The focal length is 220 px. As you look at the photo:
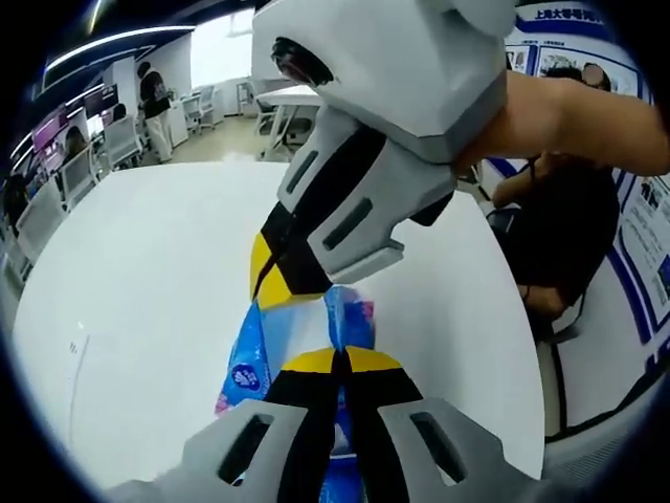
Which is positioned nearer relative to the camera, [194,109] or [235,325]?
[235,325]

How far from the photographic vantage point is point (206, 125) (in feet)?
10.024

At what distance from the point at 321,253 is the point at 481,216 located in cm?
37.9

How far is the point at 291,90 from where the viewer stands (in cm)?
162.5

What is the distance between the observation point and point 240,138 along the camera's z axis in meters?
2.671

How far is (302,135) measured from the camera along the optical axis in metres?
1.890

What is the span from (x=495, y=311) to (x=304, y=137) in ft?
6.930

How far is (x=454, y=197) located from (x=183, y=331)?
475 millimetres

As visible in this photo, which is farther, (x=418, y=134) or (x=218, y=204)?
(x=218, y=204)

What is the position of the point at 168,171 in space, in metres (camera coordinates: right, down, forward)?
(-0.434, -0.195, 0.395)

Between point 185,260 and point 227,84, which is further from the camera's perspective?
point 227,84

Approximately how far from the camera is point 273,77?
316.8cm

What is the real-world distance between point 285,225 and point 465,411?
0.701ft

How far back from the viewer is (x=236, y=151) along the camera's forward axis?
7.659ft

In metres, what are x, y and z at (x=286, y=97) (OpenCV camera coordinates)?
(-0.451, -1.206, 1.415)

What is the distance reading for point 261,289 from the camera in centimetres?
11.8

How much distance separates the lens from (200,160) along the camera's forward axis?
2.149 metres
